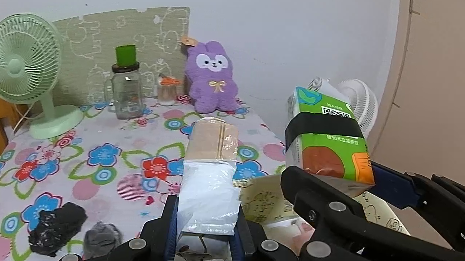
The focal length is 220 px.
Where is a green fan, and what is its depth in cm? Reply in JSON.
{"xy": [21, 54], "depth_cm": 31.7}
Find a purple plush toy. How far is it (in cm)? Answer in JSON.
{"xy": [209, 67], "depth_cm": 57.3}
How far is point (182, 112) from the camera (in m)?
0.593
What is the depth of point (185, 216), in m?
0.100
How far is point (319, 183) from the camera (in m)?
0.090
